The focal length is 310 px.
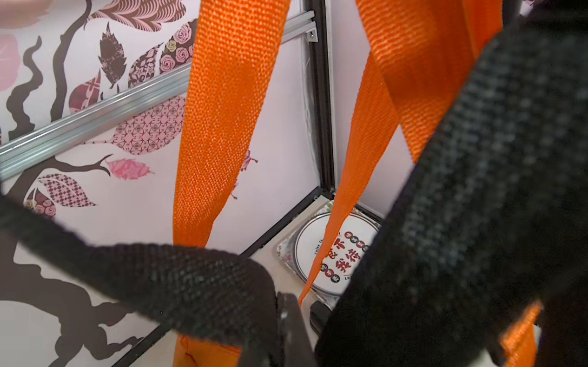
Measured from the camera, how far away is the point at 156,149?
51.7 cm

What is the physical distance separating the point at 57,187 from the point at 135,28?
244 millimetres

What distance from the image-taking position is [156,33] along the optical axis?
17.02 inches

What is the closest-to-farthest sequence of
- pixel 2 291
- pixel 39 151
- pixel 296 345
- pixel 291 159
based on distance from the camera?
pixel 296 345 < pixel 39 151 < pixel 2 291 < pixel 291 159

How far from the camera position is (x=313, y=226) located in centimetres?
75.8

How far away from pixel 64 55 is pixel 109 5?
0.09m

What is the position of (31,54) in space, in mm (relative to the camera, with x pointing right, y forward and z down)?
(-319, 338, -147)

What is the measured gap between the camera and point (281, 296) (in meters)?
0.10

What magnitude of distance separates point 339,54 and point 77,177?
552 millimetres

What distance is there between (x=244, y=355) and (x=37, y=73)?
1.461 ft

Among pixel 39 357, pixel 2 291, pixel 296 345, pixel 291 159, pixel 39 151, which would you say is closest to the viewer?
pixel 296 345

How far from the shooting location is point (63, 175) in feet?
1.41

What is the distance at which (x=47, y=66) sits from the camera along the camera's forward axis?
0.35m

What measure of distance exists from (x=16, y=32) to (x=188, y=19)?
0.22 meters

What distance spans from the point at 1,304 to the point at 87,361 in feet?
0.65

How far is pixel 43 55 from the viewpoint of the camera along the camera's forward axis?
0.35 metres

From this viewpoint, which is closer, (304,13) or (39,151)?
(39,151)

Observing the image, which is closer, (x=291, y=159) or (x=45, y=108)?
(x=45, y=108)

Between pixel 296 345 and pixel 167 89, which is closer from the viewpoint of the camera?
pixel 296 345

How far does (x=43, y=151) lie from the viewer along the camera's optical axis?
366 millimetres

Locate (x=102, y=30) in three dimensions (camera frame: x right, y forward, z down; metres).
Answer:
(-0.259, 0.380, -0.193)

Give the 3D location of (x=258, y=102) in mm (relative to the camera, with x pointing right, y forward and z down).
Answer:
(-13, 110, -28)

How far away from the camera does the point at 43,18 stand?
0.33m
